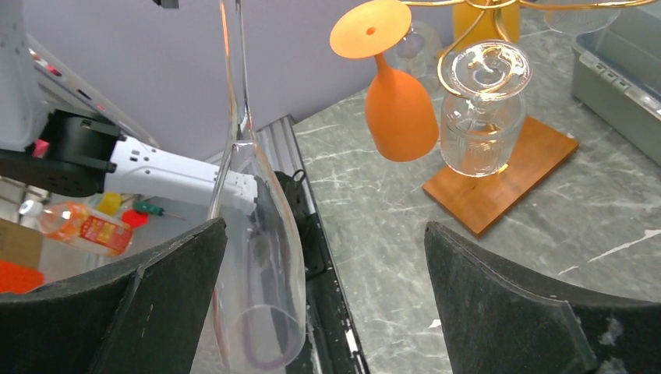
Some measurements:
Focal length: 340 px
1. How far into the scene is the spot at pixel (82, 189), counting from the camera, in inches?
Roughly 15.9 in.
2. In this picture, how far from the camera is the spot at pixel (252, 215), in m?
Roughly 0.149 m.
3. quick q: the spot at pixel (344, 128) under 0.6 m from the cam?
Nope.
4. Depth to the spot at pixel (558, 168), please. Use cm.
Roughly 52.0 cm.
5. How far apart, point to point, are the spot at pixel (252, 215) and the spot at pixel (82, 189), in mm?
Roughly 371 mm.
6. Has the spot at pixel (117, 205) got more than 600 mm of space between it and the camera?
Yep.
